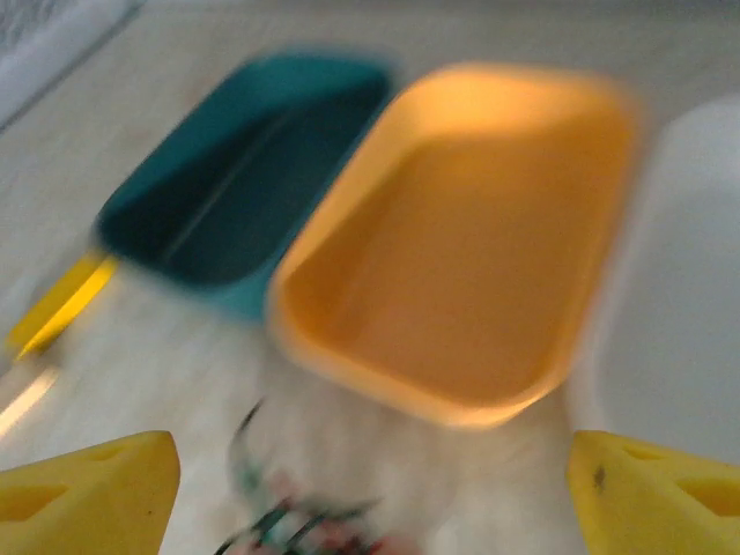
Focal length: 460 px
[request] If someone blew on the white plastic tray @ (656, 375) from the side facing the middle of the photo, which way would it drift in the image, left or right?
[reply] right
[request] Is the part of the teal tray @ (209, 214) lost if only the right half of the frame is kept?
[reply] yes
